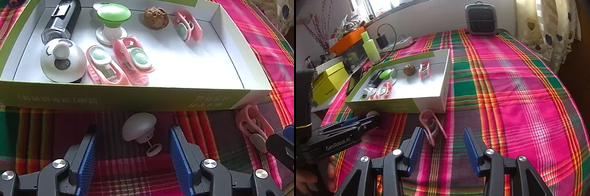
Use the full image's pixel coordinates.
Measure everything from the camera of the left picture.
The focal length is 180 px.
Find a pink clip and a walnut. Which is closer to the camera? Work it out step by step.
Pink clip: at (252, 127), depth ~ 14.2 cm
Walnut: at (156, 18), depth ~ 18.8 cm
Comparison: 14.2 < 18.8
Answer: pink clip
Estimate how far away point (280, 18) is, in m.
0.44
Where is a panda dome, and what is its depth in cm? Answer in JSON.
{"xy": [62, 62], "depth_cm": 13.2}
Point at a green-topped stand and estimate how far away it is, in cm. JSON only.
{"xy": [112, 18], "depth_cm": 15.6}
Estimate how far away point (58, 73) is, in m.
0.13
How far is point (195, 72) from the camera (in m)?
0.18
